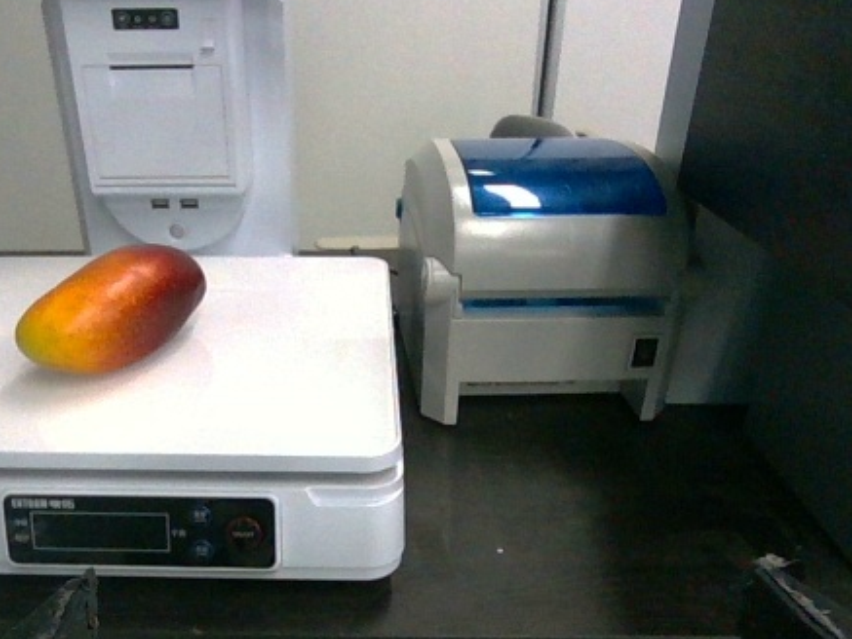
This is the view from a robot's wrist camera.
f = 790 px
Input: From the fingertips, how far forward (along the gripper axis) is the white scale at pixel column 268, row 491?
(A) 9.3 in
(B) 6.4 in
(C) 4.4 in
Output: (A)
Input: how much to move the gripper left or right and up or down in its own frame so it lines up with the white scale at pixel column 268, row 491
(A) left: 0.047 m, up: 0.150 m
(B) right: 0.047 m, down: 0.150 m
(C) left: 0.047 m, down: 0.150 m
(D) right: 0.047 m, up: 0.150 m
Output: (C)
